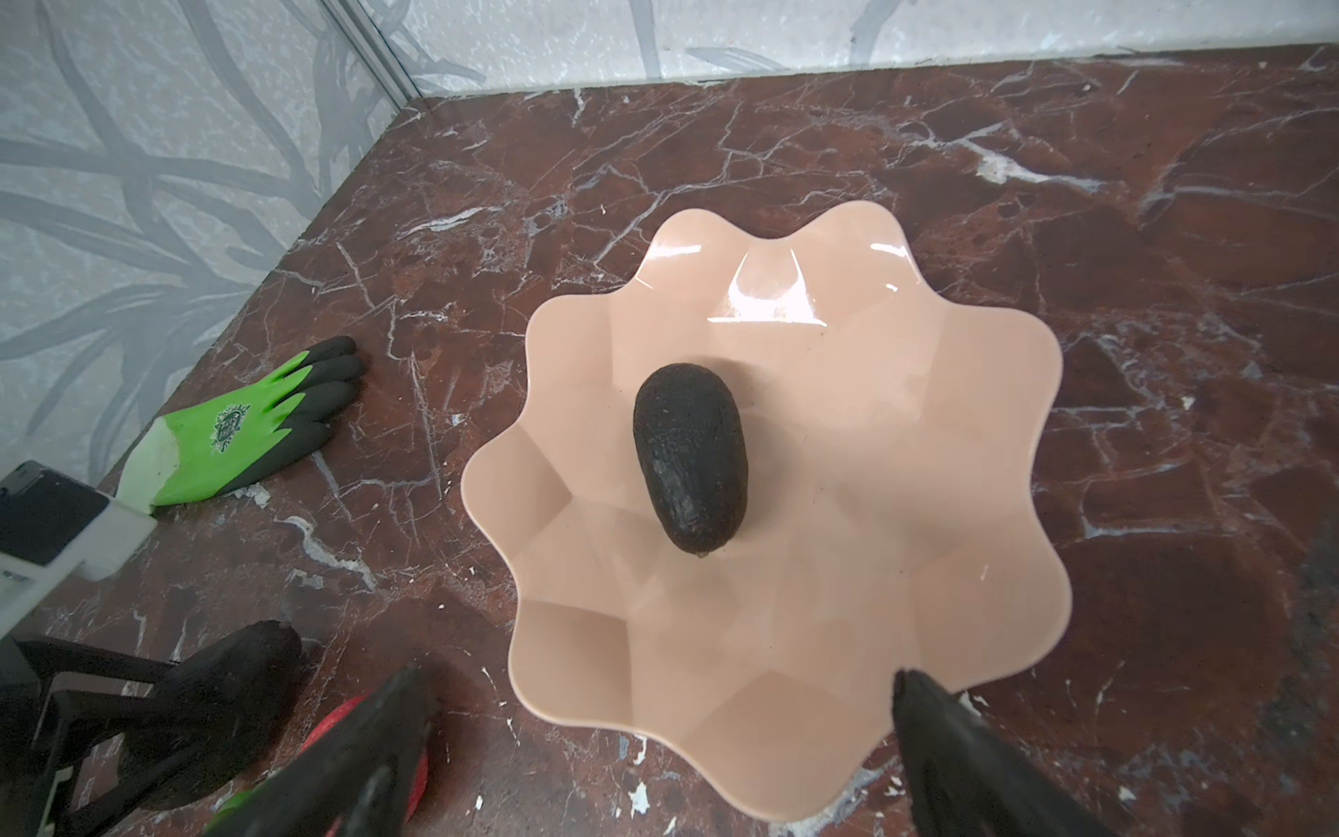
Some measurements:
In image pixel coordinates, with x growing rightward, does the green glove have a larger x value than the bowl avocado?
no
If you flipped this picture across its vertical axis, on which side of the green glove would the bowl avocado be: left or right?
left
